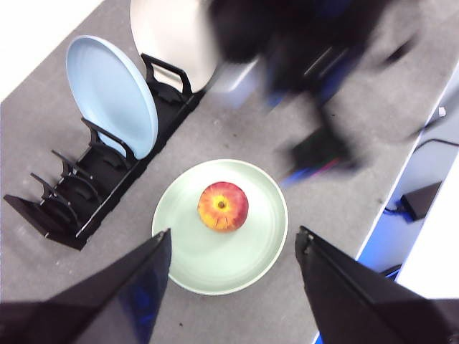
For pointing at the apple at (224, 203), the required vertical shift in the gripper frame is down.
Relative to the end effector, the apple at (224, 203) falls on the left.
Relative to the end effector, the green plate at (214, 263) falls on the left.
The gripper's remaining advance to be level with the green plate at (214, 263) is 274 mm.
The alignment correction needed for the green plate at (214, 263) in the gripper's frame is 29 mm to the left and 212 mm down.
